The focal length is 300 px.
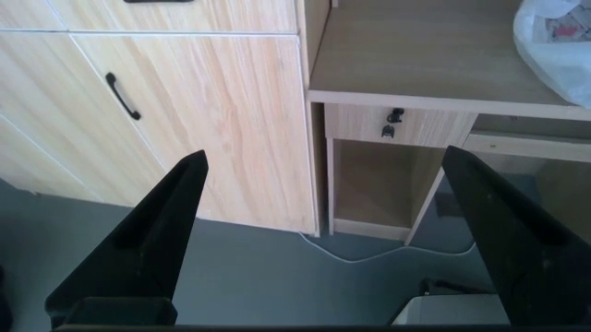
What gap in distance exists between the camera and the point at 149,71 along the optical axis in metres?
0.598

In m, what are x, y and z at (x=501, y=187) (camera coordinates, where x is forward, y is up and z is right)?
(0.098, -0.005, 0.067)

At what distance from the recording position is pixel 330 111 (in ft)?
1.987

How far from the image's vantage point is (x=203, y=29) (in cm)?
50.2

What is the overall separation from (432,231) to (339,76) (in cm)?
78.7

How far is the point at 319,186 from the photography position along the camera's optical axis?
85.6 centimetres

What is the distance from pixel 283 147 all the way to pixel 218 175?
0.259 m

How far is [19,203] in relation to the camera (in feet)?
4.512

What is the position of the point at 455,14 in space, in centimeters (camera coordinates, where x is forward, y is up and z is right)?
(69.2, 36.2, 36.5)

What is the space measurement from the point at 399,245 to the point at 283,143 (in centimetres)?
65.5

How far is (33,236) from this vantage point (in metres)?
1.256

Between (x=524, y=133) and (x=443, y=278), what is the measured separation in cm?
60.6

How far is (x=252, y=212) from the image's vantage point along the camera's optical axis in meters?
1.005

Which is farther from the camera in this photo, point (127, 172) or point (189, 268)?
point (189, 268)

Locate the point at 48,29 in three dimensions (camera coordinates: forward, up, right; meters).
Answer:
(0.569, 0.270, -0.475)

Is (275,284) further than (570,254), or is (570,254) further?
(275,284)

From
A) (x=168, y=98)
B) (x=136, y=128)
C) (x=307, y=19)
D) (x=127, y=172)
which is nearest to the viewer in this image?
(x=307, y=19)

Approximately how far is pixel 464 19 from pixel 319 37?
0.338 meters

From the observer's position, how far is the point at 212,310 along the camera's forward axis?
3.318ft

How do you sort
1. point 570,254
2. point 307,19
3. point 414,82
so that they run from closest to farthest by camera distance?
1. point 570,254
2. point 307,19
3. point 414,82

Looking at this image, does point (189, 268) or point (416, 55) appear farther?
point (189, 268)

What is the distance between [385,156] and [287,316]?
676 millimetres

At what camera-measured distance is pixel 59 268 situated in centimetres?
115.9
